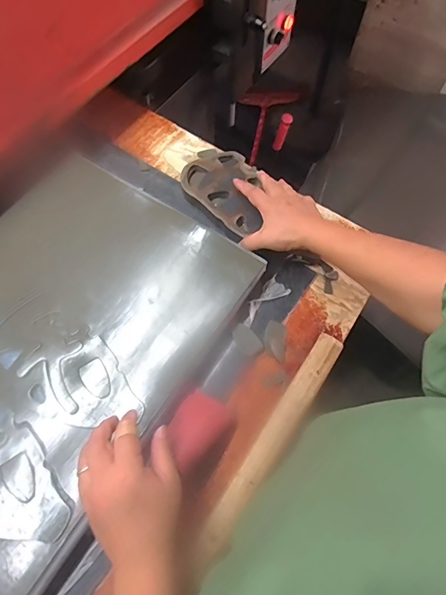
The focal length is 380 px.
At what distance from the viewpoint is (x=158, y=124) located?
0.673 meters

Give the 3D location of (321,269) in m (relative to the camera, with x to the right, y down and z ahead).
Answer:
(0.144, -0.041, 0.562)

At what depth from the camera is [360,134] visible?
56.01 inches

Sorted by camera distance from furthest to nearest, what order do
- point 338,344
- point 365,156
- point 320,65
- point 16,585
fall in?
point 320,65, point 365,156, point 338,344, point 16,585

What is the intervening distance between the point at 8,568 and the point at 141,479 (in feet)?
0.566

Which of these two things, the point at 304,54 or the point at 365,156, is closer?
the point at 365,156

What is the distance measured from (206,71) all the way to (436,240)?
1.029 metres

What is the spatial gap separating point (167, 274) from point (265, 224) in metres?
0.147

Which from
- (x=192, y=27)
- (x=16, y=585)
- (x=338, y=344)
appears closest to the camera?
(x=16, y=585)

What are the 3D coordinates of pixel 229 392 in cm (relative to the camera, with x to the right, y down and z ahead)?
(0.8, 11.8, 47.8)

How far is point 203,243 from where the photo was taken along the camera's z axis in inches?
20.48

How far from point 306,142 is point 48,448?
192.7 cm

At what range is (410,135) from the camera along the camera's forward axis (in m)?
1.459

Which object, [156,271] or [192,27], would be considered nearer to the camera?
[156,271]

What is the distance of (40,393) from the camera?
1.429 feet

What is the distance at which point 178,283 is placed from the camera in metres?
0.494

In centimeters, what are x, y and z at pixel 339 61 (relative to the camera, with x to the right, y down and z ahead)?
(57.7, -116.9, 191.0)

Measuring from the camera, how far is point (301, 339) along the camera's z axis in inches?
20.21

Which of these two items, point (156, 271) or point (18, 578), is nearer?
point (18, 578)

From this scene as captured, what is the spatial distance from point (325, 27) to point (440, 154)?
0.895 metres

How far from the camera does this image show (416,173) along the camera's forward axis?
1.417m

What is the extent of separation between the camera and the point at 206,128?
920 mm

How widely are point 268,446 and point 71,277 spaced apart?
0.323m
